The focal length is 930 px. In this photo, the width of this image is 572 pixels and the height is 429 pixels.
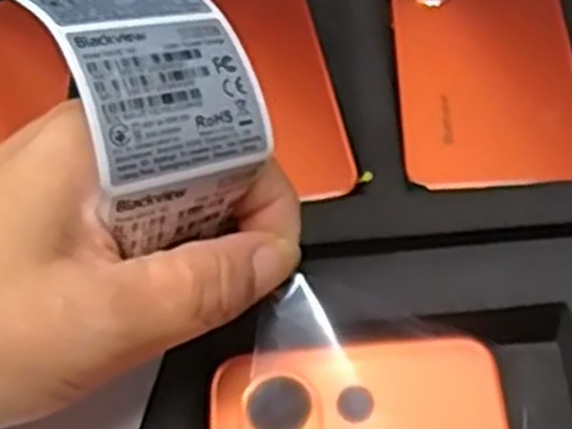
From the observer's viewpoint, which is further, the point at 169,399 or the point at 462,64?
the point at 462,64

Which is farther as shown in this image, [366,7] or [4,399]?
[366,7]

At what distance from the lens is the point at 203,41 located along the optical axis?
8.43 inches

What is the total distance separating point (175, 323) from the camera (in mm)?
202

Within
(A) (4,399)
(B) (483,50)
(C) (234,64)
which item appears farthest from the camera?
(B) (483,50)

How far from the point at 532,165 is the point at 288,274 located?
167mm

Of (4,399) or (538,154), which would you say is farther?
(538,154)

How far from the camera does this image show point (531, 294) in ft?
0.81

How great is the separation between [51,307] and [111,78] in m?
0.05

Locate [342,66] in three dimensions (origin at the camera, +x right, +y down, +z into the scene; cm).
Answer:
(2.5, -6.4, 39.7)

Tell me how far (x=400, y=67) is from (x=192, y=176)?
0.687ft

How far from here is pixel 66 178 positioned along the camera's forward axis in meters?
0.20

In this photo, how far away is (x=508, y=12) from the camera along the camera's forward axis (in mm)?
413

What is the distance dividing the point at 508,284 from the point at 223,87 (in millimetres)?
96

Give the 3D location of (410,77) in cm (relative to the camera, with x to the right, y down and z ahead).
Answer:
(5.4, -5.9, 39.3)

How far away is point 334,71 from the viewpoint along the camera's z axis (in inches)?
15.52

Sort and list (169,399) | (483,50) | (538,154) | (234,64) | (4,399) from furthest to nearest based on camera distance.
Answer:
(483,50), (538,154), (169,399), (234,64), (4,399)

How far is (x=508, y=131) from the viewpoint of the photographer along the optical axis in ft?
1.22

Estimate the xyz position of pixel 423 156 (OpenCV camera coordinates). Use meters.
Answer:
(0.055, -0.023, 0.366)

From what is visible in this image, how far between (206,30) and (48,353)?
8.0 cm

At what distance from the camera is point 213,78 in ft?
0.69

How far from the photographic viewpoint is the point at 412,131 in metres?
0.37
